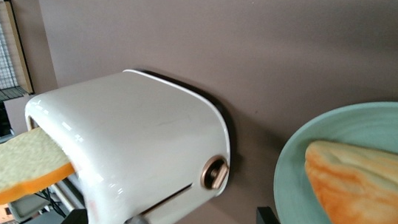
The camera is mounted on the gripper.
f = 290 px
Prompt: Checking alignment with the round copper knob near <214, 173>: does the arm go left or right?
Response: right

